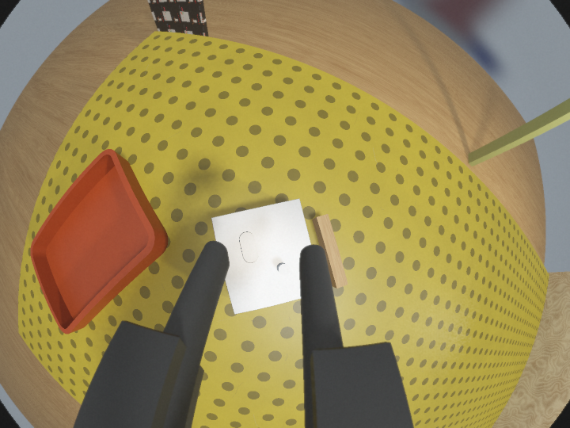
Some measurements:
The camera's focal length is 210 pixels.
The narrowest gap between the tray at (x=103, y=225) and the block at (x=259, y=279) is 0.063m.
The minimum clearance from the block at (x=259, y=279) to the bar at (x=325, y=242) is 0.018m.
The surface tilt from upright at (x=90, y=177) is 0°.
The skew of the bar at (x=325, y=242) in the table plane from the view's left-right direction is 74°.
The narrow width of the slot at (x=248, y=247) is 0.014m.
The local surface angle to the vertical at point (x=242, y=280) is 90°.
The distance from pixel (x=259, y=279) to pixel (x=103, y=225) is 0.211m.
